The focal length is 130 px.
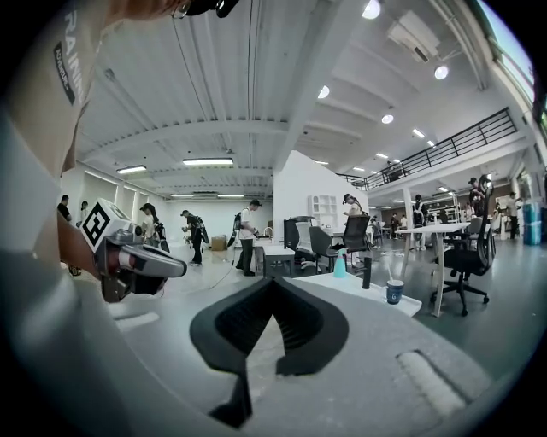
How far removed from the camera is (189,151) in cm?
251.6

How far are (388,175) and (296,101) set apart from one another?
6474mm

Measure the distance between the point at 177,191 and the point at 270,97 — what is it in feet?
17.199

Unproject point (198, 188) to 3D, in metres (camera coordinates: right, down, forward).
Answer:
(-3.080, -1.117, 4.821)

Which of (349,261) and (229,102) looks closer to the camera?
(229,102)

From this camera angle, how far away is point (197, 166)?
3339 mm

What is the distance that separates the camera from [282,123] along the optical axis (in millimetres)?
1862

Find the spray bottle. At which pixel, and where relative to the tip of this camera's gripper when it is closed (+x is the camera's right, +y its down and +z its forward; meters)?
(340, 265), offset (0.449, 0.277, 0.662)

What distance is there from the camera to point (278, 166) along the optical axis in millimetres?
3088

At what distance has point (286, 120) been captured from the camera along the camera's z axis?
1.853 metres

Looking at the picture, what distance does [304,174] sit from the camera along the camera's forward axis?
416.6 centimetres

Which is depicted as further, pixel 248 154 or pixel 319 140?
pixel 319 140

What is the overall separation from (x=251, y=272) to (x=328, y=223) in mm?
2887

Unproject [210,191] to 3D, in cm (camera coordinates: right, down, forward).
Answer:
(-262.3, -99.0, 502.2)

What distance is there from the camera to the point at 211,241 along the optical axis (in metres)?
5.161

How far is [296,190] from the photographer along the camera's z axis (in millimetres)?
3960

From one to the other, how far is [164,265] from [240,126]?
222.6 cm

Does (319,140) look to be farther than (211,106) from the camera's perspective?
Yes
